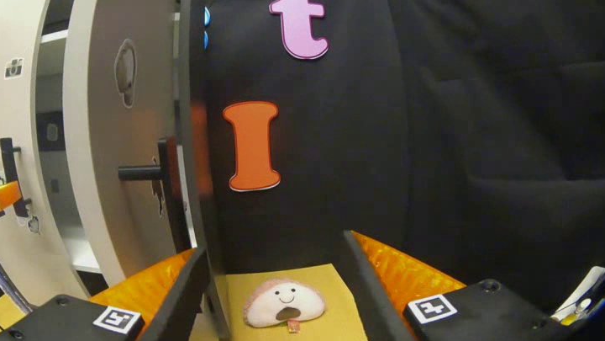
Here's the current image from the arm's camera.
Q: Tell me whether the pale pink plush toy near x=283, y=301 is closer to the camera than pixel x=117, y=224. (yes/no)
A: No.
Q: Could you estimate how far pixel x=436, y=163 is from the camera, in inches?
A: 38.1
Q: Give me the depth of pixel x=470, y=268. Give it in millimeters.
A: 889
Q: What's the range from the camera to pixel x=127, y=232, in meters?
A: 0.140
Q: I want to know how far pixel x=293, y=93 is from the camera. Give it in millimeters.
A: 785
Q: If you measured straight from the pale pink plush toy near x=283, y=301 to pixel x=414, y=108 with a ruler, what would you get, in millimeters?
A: 897
